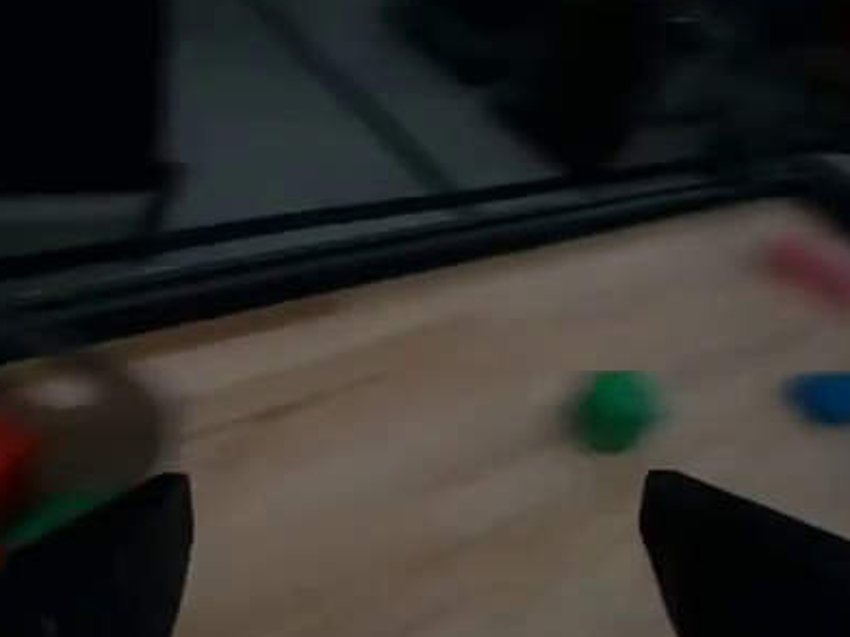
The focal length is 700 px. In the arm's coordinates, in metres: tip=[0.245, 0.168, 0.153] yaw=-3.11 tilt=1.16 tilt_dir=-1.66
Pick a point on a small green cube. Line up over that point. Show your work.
Small green cube: pixel (616, 410)
Going straight down, the gripper lands: below the image
Error right in the image: about 0.151 m
Error up in the image: about 0.170 m
Image right, in the arm's axes = (cos(yaw), sin(yaw)) = (cos(-3.11), sin(-3.11)) = (-1.000, -0.032)
Image up, in the arm's axes = (-sin(yaw), cos(yaw)) = (0.032, -1.000)
Move = error right * image right + error up * image up = 0.151 * (-1.000, -0.032) + 0.170 * (0.032, -1.000) = (-0.146, -0.175) m
New position = tip + move = (0.245, 0.168) + (-0.146, -0.175) = (0.099, -0.007) m
Distance to move = sqrt((-0.146)^2 + (-0.175)^2) = 0.228 m
Lined up to begin with (within 0.02 m)? 0.228 >= 0.02, so no
